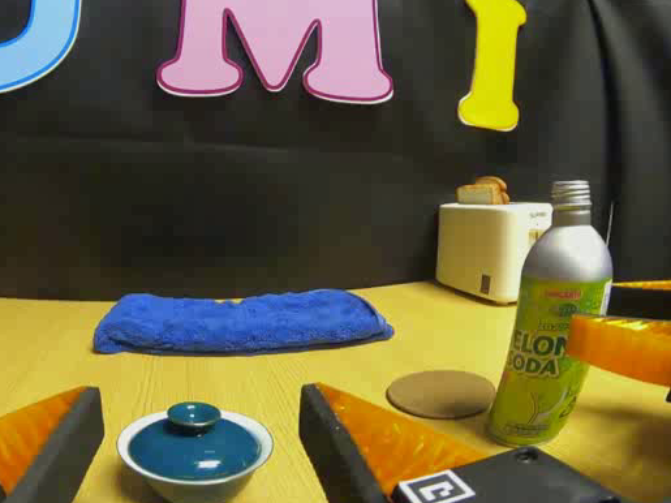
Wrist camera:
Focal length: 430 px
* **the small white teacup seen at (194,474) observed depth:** 14.3 centimetres.
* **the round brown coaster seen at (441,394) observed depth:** 30.8 centimetres.
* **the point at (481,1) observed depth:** 58.8 centimetres.
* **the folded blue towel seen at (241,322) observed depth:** 41.5 centimetres.
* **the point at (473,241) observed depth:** 62.0 centimetres.
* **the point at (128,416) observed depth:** 24.4 centimetres.
